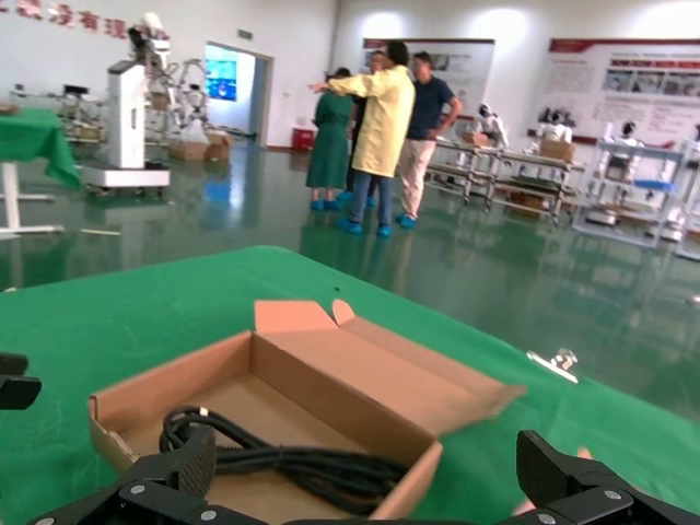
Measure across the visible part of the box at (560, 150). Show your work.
Actual size ≈ 34.1 cm
Endpoints: (541, 147), (574, 153)
Apparent size = √((574 − 541)² + (153 − 147)²) = 34 px
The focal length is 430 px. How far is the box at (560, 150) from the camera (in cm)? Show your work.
Distance from the camera = focal length × actual size ÷ apparent size = 430 × 34.1 ÷ 34 = 431.3 cm
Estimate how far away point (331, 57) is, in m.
6.485
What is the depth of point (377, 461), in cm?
38.0
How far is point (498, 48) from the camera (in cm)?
535.1
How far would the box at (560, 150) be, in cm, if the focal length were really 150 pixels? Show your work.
Distance from the camera = focal length × actual size ÷ apparent size = 150 × 34.1 ÷ 34 = 150.4 cm
